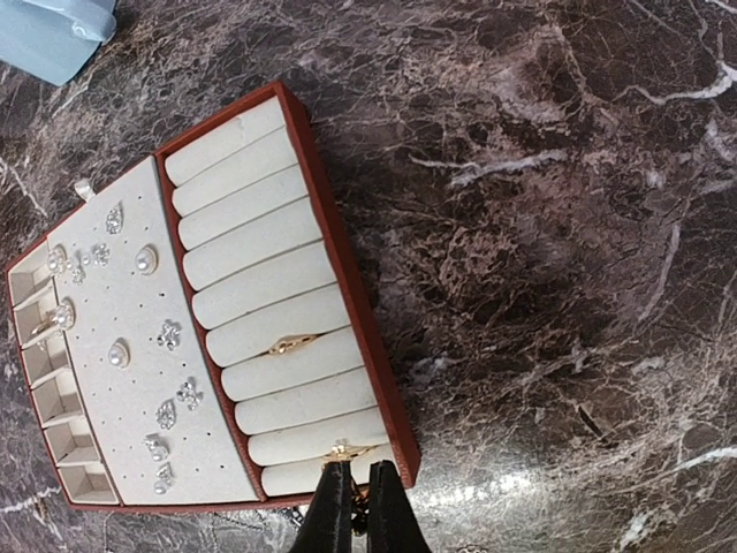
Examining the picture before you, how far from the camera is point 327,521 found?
2.61 inches

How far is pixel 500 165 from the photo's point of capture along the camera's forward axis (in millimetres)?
137

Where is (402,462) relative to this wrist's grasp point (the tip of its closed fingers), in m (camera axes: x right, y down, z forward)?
(0.015, 0.010, 0.028)

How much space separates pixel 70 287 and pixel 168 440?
3.57 inches

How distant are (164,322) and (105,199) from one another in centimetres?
6.6

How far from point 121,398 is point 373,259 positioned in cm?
12.9

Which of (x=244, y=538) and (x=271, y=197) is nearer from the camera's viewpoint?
(x=271, y=197)

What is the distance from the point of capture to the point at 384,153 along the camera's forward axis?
148 mm

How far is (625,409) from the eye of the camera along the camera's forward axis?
4.86 inches

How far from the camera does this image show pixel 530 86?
0.440ft

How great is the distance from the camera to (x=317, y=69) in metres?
0.156

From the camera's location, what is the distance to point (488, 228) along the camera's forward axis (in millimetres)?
138

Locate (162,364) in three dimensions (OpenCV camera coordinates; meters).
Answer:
(-0.079, 0.036, 0.145)

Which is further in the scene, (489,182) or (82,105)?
(82,105)

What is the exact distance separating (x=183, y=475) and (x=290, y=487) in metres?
0.051

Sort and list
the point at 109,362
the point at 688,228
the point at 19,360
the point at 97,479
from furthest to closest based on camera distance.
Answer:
the point at 19,360
the point at 97,479
the point at 109,362
the point at 688,228

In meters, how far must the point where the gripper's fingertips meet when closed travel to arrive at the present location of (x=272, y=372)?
0.055

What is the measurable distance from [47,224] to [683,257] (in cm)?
34.0

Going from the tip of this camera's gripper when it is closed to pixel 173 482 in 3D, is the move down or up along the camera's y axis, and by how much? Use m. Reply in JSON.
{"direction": "down", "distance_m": 0.038}

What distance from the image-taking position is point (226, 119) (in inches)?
5.59

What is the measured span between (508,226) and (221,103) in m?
0.139

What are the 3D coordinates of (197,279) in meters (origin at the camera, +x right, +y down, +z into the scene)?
(-0.060, 0.001, 0.141)

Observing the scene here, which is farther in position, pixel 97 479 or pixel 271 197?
pixel 97 479

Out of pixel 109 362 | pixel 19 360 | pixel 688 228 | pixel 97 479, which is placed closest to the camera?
pixel 688 228

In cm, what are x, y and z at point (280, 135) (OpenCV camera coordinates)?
(-2.8, -5.1, 13.5)

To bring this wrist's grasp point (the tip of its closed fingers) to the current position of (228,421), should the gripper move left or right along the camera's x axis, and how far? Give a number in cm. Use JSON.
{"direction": "left", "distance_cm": 4.9}

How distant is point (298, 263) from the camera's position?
0.432 feet
